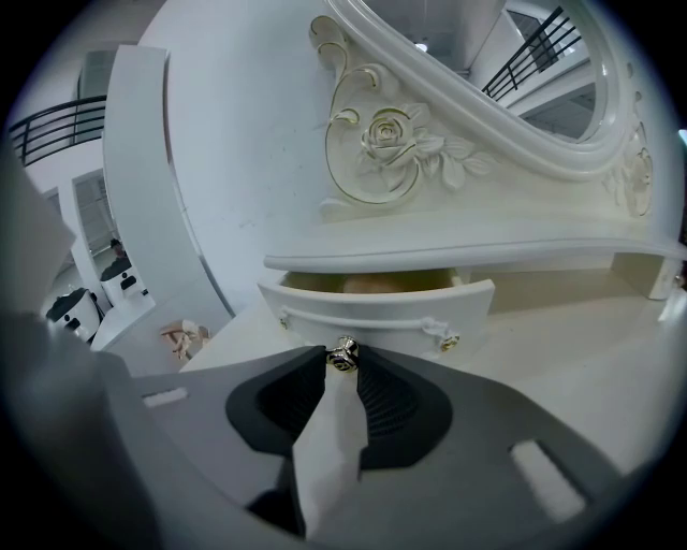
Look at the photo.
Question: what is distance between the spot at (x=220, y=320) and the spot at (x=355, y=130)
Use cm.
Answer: 87.9cm

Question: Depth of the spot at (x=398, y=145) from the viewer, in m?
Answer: 0.160m

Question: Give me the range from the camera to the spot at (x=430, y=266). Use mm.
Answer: 96mm

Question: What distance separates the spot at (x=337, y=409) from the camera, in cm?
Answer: 10.6cm

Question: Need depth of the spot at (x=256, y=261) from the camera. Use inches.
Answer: 18.2in

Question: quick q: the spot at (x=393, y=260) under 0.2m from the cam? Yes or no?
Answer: Yes

